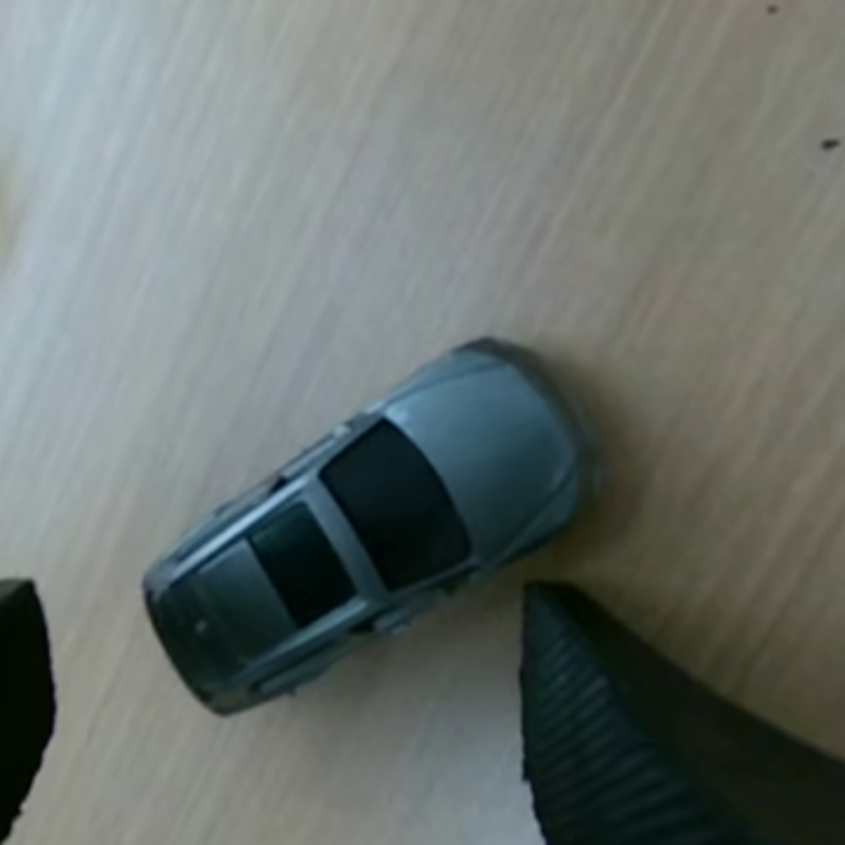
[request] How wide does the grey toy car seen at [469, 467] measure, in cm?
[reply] 2.3 centimeters.
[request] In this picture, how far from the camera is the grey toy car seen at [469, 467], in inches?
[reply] 4.0 inches.
